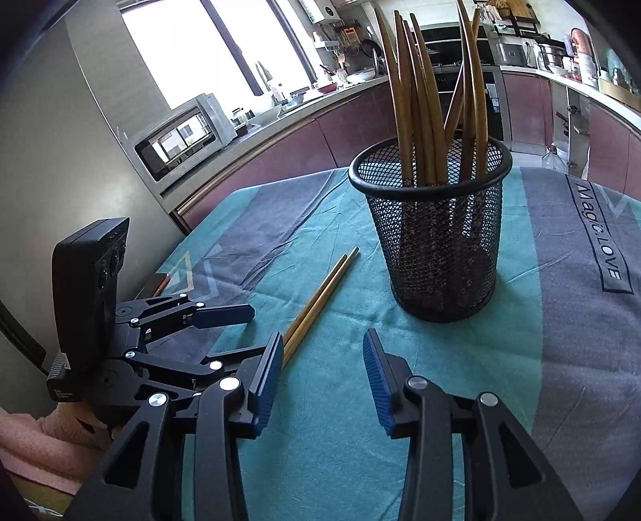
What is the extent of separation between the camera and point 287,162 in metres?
0.846

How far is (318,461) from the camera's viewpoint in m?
0.114

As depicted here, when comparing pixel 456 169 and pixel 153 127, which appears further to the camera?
pixel 153 127

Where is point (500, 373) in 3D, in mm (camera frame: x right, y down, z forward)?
(102, 54, 105)

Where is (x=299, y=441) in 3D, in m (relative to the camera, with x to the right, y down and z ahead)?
(-0.014, 0.100, 0.126)

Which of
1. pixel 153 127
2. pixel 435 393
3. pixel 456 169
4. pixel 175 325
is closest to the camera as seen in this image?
pixel 435 393

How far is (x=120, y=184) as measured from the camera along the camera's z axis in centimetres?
37.2

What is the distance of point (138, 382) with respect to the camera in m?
0.093

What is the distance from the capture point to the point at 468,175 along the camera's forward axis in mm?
116

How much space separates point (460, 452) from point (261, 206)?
1.321ft

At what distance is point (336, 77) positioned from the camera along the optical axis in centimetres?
156.0

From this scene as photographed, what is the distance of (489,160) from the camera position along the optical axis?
10.1 cm

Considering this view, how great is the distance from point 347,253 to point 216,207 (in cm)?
40.0

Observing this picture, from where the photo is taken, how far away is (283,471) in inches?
4.50

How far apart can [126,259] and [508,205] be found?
65.6 cm

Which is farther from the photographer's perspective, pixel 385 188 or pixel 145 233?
pixel 145 233

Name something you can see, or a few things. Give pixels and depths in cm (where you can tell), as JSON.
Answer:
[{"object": "pink sleeve", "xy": [45, 444]}, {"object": "holder", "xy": [432, 236], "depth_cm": 10.3}]

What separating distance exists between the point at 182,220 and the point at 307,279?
0.550 metres
